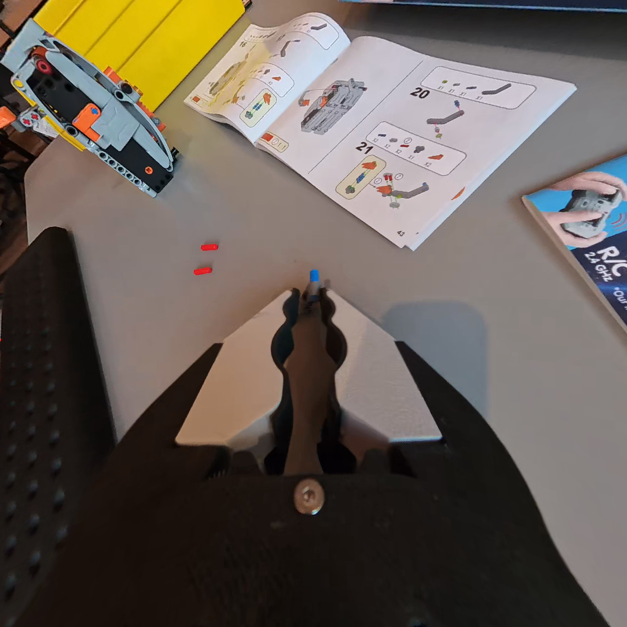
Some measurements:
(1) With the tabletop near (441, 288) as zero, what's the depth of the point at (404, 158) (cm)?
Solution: Roughly 3 cm
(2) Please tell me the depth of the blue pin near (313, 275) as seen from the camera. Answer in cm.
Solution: Roughly 15 cm
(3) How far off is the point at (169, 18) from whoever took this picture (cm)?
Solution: Roughly 31 cm
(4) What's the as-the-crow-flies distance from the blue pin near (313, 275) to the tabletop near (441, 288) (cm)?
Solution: Roughly 7 cm
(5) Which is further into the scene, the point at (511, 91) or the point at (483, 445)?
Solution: The point at (511, 91)
